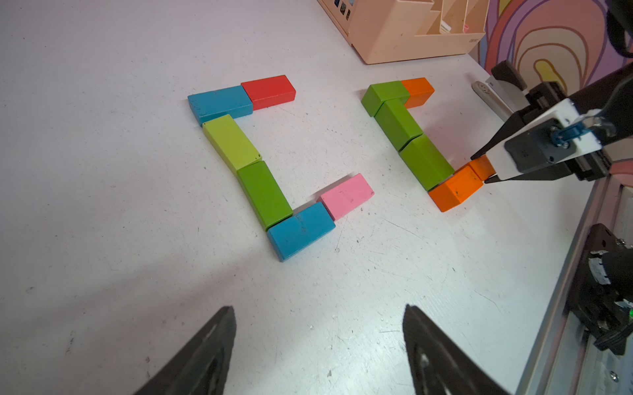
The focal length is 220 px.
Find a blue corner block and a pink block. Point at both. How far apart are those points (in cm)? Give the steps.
Blue corner block: at (302, 229), depth ≈ 20.4 cm
Pink block: at (348, 195), depth ≈ 23.5 cm
Difference in the image plane ≈ 5.5 cm
Depth difference = 23.5 - 20.4 = 3.1 cm
Straight-line distance = sqrt(difference in the image plane^2 + depth difference^2) = sqrt(5.5^2 + 3.1^2) = 6.3 cm
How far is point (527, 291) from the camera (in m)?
0.272
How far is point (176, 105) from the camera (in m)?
0.239
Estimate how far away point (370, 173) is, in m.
0.278
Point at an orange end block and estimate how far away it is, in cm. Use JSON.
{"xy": [480, 165], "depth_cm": 29.4}
